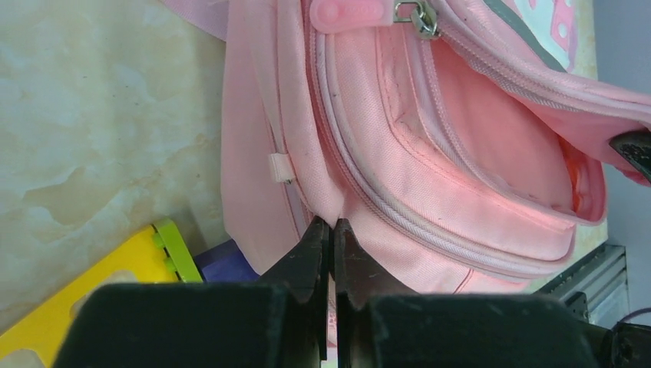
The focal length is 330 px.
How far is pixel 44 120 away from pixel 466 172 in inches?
8.75

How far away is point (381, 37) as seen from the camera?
13.2 centimetres

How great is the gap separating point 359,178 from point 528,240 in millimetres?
118

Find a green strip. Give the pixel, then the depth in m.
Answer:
(176, 249), 0.187 m

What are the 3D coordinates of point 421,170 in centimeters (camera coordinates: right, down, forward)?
(3.9, -0.6, 14.5)

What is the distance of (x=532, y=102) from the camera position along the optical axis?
17.2cm

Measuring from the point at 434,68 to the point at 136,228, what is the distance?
191 millimetres

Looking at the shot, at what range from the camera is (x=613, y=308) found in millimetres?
637

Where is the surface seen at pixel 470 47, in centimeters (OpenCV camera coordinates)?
(5.8, -5.7, 13.7)

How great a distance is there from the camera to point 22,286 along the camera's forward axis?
174 millimetres

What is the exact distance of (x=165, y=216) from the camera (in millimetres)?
212

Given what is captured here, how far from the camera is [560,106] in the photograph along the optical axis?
0.155 metres

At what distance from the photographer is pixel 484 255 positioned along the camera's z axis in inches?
6.71

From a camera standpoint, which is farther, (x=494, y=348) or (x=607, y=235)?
(x=607, y=235)

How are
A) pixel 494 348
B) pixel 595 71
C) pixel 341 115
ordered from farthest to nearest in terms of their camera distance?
pixel 595 71 → pixel 341 115 → pixel 494 348

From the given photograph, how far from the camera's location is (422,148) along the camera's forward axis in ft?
0.466

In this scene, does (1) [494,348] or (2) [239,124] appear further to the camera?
(2) [239,124]

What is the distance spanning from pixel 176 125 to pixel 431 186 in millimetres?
165
